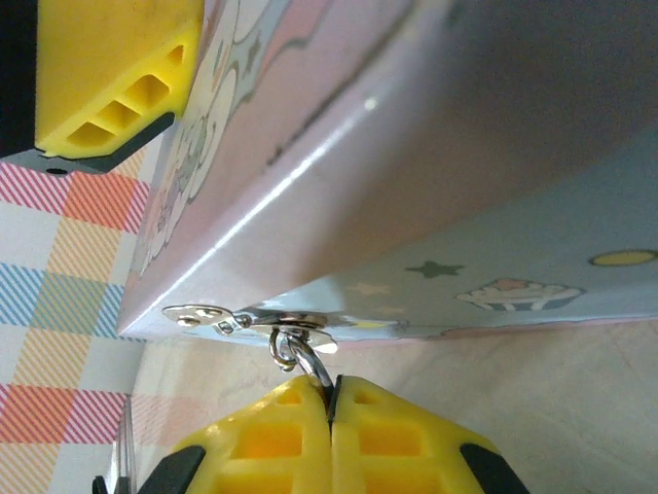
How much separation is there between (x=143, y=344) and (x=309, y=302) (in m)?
0.701

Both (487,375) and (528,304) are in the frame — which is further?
(487,375)

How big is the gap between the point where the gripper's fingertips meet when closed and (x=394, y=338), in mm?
28

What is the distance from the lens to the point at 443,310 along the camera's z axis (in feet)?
0.233

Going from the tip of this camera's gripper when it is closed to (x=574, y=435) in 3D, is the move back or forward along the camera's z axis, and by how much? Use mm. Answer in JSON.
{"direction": "back", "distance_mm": 18}

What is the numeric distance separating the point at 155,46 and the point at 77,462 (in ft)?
2.496

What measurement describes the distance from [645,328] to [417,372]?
0.057 m

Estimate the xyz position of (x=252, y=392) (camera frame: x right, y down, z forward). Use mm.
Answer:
(-38, 76, 212)

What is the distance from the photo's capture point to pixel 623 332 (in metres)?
0.073

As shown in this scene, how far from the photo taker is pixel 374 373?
130 millimetres

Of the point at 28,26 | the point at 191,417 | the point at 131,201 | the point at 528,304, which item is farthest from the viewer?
the point at 131,201

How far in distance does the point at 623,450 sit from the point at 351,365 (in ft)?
0.280

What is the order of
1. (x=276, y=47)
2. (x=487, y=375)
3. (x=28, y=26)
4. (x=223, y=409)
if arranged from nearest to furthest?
(x=276, y=47)
(x=487, y=375)
(x=28, y=26)
(x=223, y=409)

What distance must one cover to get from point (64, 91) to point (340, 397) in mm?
111

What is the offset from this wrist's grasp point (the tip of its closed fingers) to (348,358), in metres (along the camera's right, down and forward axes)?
(0.007, 0.005, 0.053)

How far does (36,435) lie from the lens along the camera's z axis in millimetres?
617

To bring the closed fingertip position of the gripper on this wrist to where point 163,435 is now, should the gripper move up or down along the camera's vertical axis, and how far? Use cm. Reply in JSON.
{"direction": "down", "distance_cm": 13.5}

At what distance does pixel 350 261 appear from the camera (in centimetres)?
4.7

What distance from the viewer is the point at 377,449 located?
0.073 m

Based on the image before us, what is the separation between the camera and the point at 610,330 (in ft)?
0.244

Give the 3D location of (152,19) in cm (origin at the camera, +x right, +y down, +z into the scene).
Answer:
(-4.4, -5.9, 10.4)

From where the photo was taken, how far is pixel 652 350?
0.224 feet

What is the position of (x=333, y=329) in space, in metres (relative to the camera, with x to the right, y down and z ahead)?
(0.002, 0.019, 0.096)

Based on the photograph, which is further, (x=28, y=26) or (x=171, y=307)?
(x=28, y=26)

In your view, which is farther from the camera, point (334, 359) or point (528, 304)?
point (334, 359)

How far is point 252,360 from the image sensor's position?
0.734ft

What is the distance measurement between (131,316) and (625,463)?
0.340 feet
